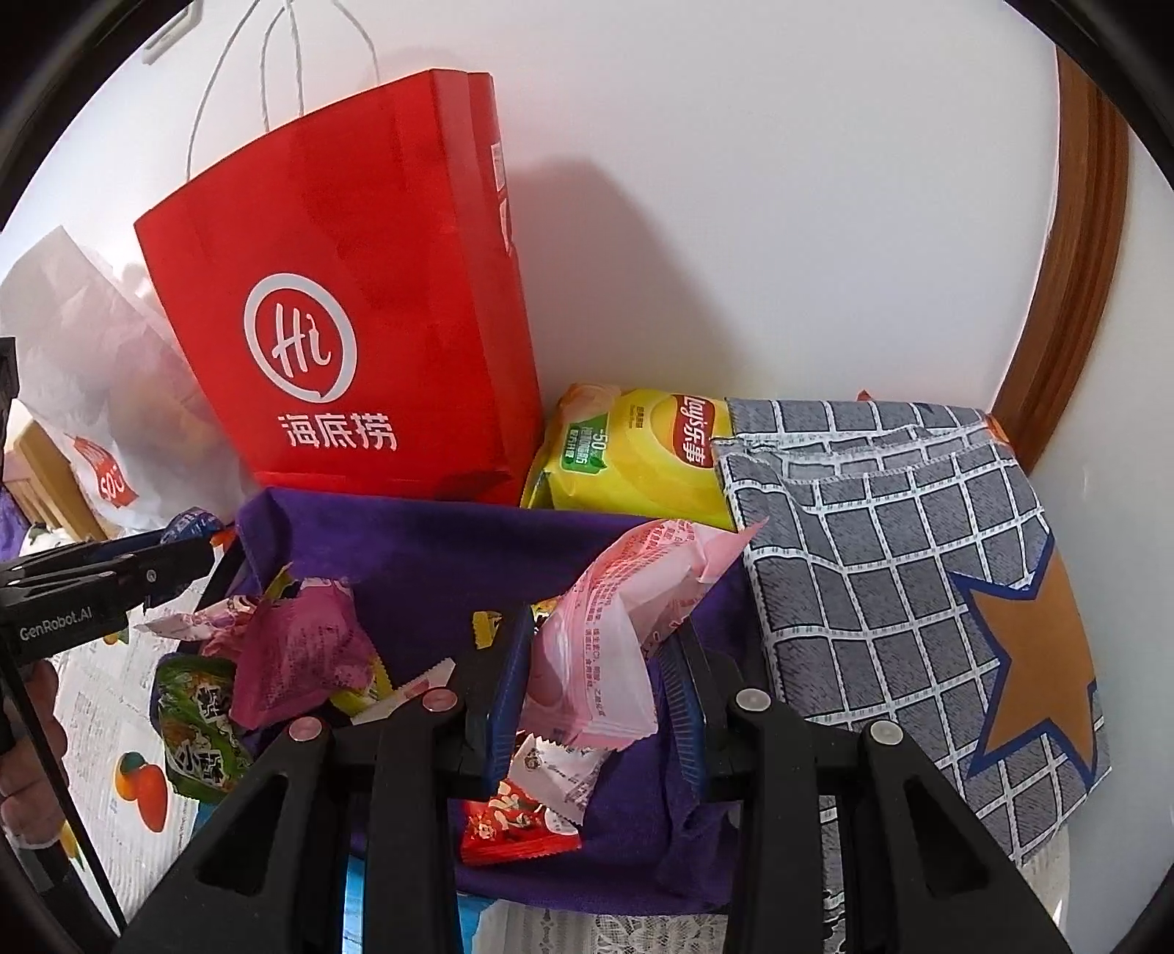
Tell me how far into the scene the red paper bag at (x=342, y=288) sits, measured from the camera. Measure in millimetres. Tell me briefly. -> Depth: 173 mm.
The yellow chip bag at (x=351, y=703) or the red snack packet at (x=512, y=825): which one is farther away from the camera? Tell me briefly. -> The yellow chip bag is farther.
